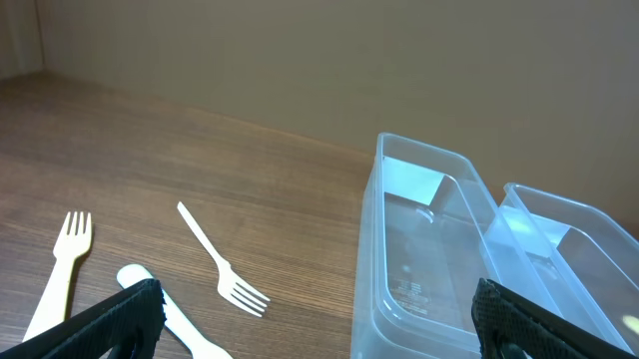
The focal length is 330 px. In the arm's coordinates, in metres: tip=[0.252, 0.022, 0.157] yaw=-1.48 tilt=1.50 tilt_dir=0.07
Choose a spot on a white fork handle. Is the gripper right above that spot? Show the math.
White fork handle: pixel (50, 313)
Where the gripper would land: below the image
Error right in the image ~ -0.157 m
Error up in the image ~ 0.086 m
Image right, in the arm's axes = (cos(yaw), sin(yaw)) = (cos(-1.48), sin(-1.48)) = (0.091, -0.996)
Image up, in the arm's axes = (-sin(yaw), cos(yaw)) = (0.996, 0.091)
Move = error right * image right + error up * image up = -0.157 * (0.091, -0.996) + 0.086 * (0.996, 0.091) = (0.071, 0.164) m
Goal = tip + move = (0.252, 0.022) + (0.071, 0.164) = (0.323, 0.186) m
Length of the move = sqrt(0.071**2 + 0.164**2) = 0.179 m
Lined up (within 0.02 m)? 0.179 >= 0.02, so no
